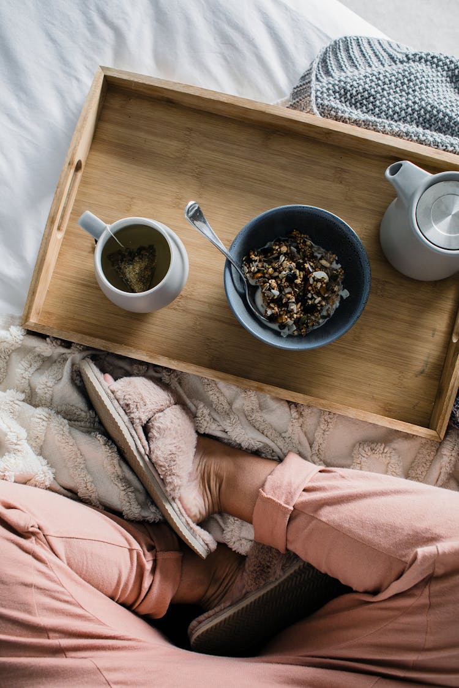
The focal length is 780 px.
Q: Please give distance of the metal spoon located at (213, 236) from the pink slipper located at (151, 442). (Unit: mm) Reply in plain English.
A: Between the metal spoon located at (213, 236) and the pink slipper located at (151, 442), the distance is 241 millimetres.
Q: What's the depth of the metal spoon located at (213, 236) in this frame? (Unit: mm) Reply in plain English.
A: The distance between the lens and the metal spoon located at (213, 236) is 794 millimetres.
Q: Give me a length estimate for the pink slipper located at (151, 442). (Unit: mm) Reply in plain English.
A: The longest side of the pink slipper located at (151, 442) is approximately 255 millimetres.
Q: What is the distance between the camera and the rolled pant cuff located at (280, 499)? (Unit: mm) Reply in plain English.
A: Along the camera's viewing axis, the rolled pant cuff located at (280, 499) is 856 millimetres out.
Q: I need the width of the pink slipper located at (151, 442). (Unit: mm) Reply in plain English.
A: The width across the pink slipper located at (151, 442) works out to 85 millimetres.
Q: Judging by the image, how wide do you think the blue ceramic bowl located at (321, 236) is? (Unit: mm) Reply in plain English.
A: The physical width of the blue ceramic bowl located at (321, 236) comes out to 154 millimetres.
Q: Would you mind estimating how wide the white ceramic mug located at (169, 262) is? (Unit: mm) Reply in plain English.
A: The width across the white ceramic mug located at (169, 262) works out to 95 millimetres.
